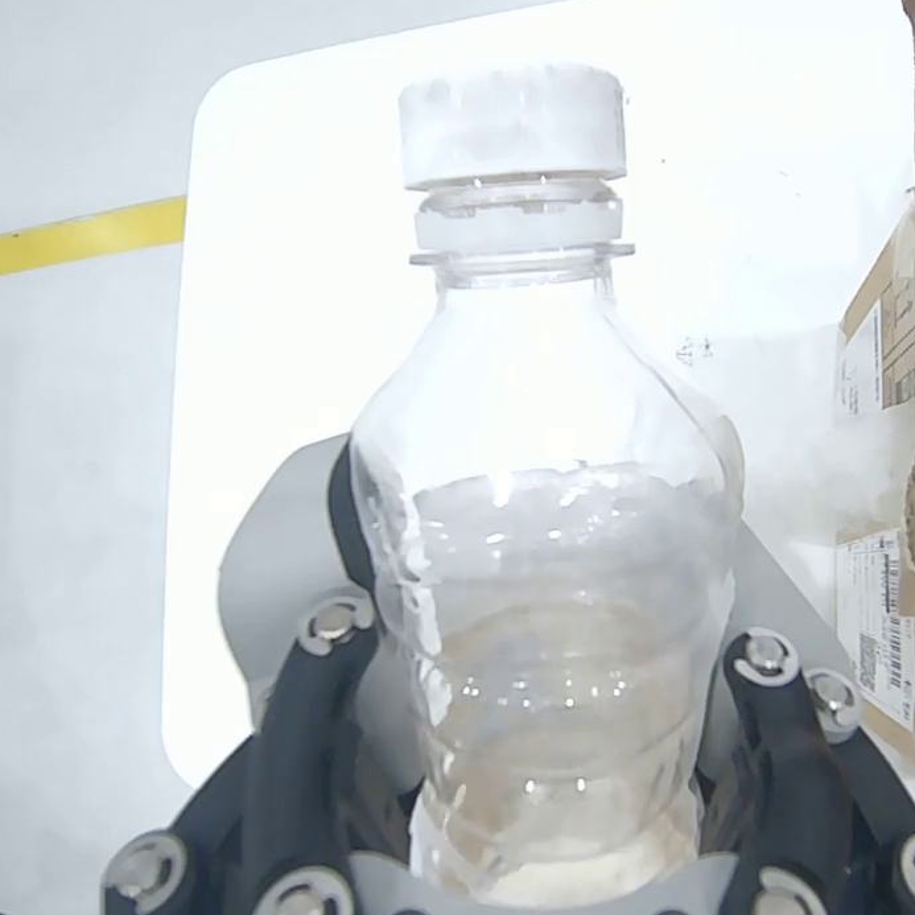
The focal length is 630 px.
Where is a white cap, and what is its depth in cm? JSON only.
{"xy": [522, 120], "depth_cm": 8.4}
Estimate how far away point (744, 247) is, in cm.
41.8
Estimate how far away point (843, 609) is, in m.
0.37
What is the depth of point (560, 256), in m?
0.09
